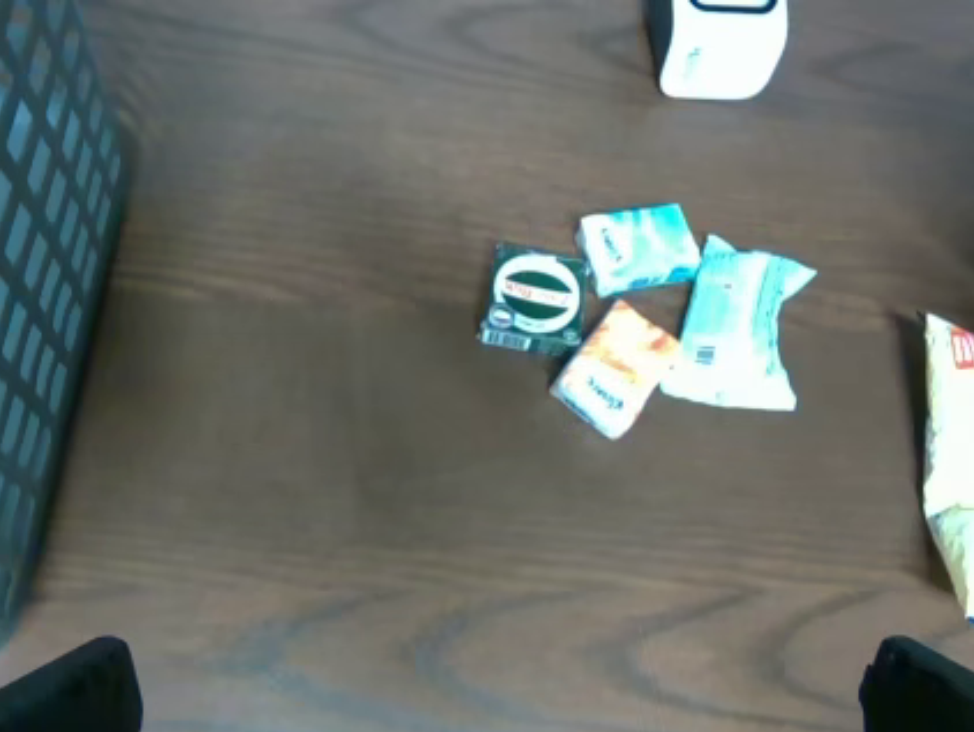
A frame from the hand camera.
Give me the side offset to the teal packet at 635,241, measured from the fingertips. Answer in centimetres. A rough figure will do. Positive means right. +9
The teal packet at 635,241 — how far ahead of the fingertips along the approach axis in centimetres? A rough figure will do. 43
